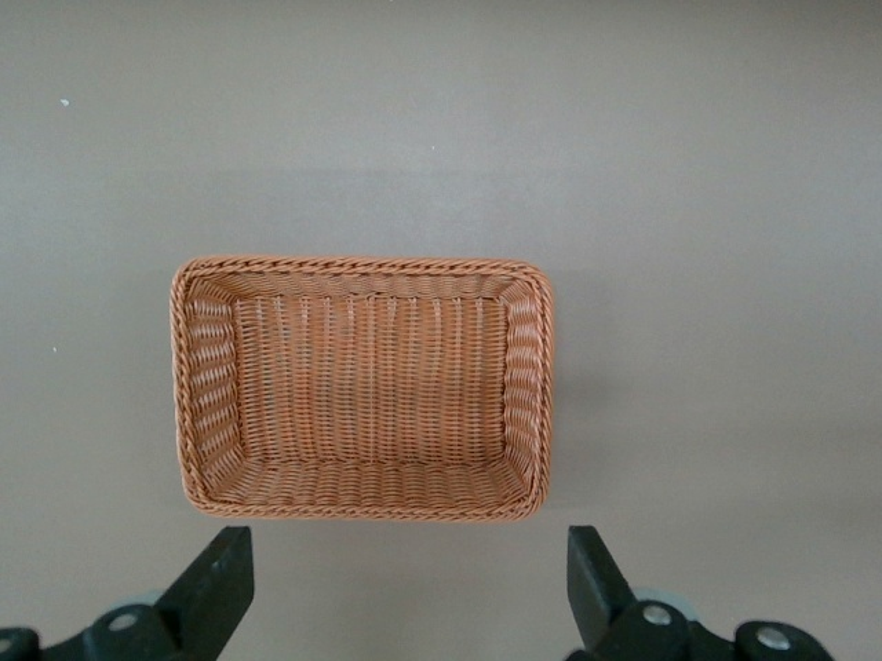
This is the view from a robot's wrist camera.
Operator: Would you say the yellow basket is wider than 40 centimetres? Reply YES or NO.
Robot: NO.
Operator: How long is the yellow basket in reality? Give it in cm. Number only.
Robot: 33.5
